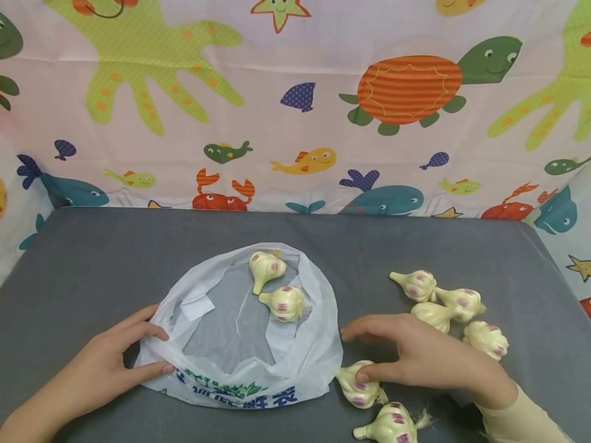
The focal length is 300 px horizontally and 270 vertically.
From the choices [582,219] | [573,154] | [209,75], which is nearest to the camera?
[209,75]

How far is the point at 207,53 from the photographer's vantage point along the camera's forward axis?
0.382m

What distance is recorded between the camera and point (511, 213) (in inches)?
25.46

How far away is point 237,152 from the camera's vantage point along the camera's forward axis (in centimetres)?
50.8

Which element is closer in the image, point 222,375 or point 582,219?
point 222,375

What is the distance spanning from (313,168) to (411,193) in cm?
21.4

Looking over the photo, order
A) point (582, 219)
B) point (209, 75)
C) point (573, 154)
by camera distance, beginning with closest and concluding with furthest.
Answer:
point (209, 75) → point (573, 154) → point (582, 219)

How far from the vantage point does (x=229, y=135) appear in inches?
19.08

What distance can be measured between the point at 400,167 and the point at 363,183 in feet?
0.239

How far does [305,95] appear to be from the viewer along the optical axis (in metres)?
0.421

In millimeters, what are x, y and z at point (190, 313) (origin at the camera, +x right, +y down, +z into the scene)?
(-167, 164, 483)

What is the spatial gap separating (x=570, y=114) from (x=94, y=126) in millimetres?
733

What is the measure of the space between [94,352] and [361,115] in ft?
1.643

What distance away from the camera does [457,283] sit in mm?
544

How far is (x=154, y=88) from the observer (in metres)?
0.416

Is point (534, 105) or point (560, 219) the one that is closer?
point (534, 105)

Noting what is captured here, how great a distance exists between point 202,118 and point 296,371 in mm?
428

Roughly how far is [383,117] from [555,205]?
20.29 inches

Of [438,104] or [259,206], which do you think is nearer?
[438,104]

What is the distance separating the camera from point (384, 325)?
362 mm

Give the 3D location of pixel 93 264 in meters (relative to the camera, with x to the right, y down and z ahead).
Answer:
(-0.359, 0.084, 0.542)

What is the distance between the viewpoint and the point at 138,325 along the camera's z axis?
0.417 m

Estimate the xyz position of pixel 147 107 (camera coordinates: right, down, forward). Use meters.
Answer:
(-0.216, -0.185, 0.442)
